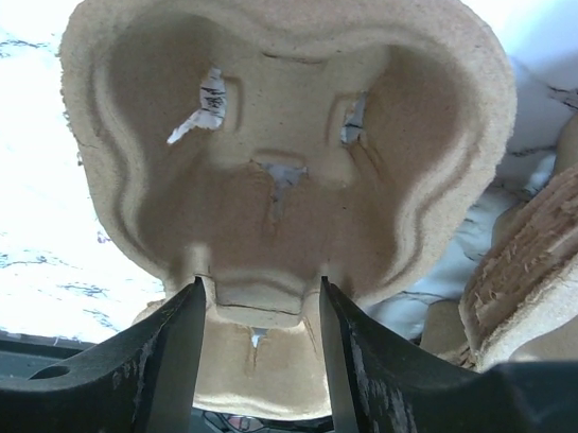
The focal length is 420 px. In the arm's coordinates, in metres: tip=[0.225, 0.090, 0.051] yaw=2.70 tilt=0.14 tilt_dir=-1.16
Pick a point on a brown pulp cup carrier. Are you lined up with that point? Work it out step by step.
Brown pulp cup carrier: pixel (192, 207)
Where the gripper would land: (262, 286)
Error right in the picture ≈ -0.025 m
Error up in the picture ≈ 0.023 m
Picture right, in the arm's axes = (cos(yaw), sin(yaw)) = (cos(2.70), sin(2.70)) = (-0.904, 0.427)
Picture up, in the arm's axes = (-sin(yaw), cos(yaw)) = (-0.427, -0.904)
Move = error right × picture right + error up × picture up = -0.025 × (-0.904, 0.427) + 0.023 × (-0.427, -0.904) = (0.013, -0.031) m
Goal = tip + move = (0.225, 0.090) + (0.013, -0.031) = (0.238, 0.059) m
Distance to move = √(0.013² + (-0.031)²) = 0.034 m
Lined up (within 0.02 m)? 0.034 ≥ 0.02, so no
